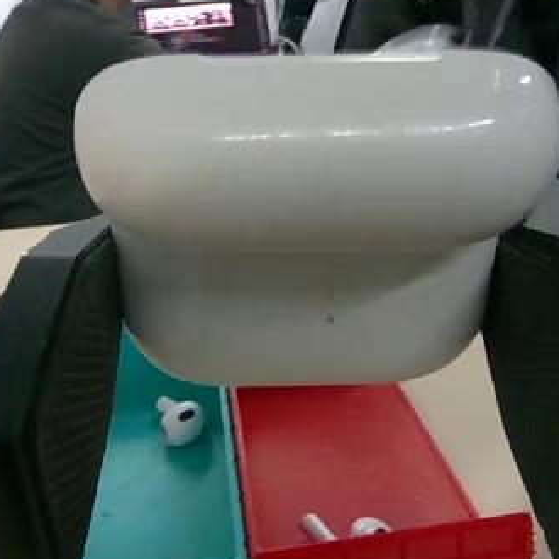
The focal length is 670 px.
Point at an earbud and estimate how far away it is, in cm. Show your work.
Location: (182, 419)
Opposite edges: (177, 401), (188, 442)
Apparent size = sqrt((188 - 177)**2 + (442 - 401)**2) = 42 px
Physical size ~ 2.0 cm
Depth = focal length * physical size / apparent size = 670 * 2.0 / 42 = 31.9 cm
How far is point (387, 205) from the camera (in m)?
0.073
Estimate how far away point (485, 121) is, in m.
0.073
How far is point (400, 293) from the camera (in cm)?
8.6
